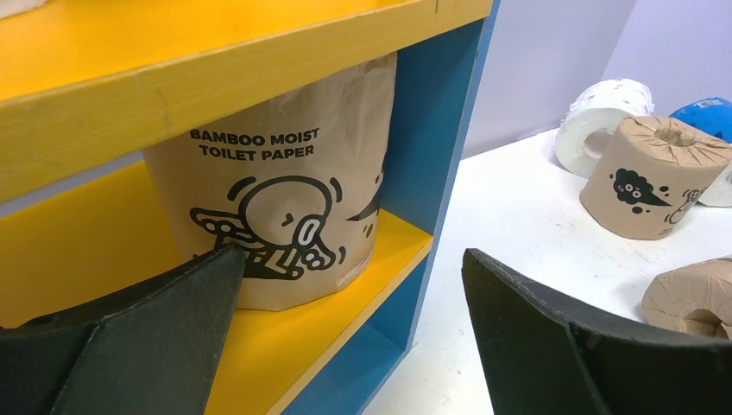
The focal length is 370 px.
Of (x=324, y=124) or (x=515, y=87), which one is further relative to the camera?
(x=515, y=87)

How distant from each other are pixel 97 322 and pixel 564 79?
2.260 ft

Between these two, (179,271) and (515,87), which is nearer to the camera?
(179,271)

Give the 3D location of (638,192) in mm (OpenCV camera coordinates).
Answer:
(301, -22, 405)

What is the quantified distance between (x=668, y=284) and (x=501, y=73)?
12.65 inches

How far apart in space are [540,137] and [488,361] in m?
0.59

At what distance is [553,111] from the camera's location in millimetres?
639

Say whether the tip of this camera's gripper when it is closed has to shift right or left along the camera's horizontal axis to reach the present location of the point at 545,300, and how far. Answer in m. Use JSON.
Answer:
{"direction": "right", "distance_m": 0.050}

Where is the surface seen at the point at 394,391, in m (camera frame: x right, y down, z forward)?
(0.024, 0.140, 0.292)

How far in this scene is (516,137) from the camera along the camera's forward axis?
621mm

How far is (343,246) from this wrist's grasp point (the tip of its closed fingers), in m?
0.02

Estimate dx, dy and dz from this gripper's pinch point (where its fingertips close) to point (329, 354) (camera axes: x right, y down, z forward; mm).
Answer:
(-11, 47, 20)

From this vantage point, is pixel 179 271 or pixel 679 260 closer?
pixel 179 271

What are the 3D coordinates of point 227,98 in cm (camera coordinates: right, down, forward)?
(-2.4, -2.0, 6.7)

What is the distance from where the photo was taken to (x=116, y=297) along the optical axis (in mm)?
90

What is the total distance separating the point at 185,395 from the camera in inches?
4.06

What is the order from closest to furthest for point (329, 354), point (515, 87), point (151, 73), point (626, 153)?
point (151, 73) < point (329, 354) < point (626, 153) < point (515, 87)

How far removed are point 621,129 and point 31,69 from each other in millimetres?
503

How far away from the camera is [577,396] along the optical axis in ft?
0.23

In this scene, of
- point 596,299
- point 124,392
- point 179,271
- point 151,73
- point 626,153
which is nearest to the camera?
point 151,73

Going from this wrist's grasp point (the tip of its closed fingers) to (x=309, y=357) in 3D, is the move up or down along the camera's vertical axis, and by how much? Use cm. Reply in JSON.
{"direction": "down", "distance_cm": 4.6}

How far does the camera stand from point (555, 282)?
38.6 cm

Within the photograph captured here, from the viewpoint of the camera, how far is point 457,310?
1.157 feet

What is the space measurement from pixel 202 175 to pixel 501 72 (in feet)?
1.59

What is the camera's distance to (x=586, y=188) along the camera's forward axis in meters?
0.48

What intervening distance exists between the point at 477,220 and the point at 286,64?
1.351ft

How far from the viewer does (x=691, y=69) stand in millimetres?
549
